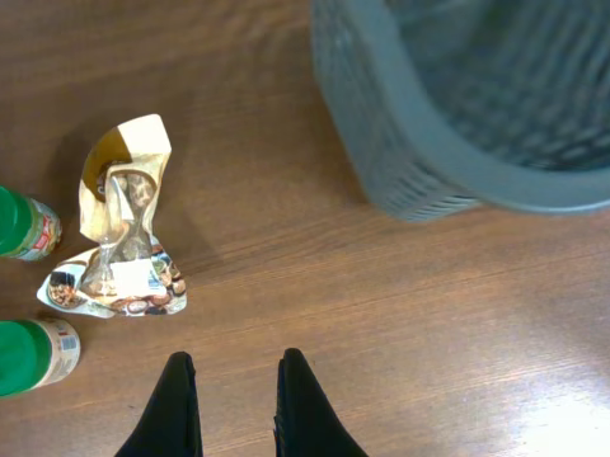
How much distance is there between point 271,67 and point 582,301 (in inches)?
16.61

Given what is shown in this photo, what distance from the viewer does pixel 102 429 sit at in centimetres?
40.5

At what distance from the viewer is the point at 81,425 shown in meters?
0.405

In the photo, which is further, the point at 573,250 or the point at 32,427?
the point at 573,250

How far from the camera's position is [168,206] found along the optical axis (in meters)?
0.452

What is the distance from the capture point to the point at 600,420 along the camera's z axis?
426mm

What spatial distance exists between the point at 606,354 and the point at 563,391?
5.8 cm

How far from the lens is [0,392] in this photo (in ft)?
1.083

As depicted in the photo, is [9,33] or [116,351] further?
[9,33]

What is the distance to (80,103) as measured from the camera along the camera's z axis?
1.553 ft

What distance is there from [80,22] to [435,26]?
430 millimetres

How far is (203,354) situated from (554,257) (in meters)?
0.382

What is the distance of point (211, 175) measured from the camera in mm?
461

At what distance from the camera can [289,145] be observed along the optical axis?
1.547 ft

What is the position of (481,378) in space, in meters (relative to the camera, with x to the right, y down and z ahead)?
(0.175, 0.151, 0.430)

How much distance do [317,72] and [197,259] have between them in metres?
0.251

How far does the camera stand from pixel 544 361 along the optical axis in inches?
17.14

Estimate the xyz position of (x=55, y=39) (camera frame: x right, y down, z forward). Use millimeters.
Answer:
(-315, -239, 489)

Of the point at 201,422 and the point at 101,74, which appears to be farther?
the point at 101,74

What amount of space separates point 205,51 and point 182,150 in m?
0.130

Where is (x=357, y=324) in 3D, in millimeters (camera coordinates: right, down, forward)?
(53, 100, 436)
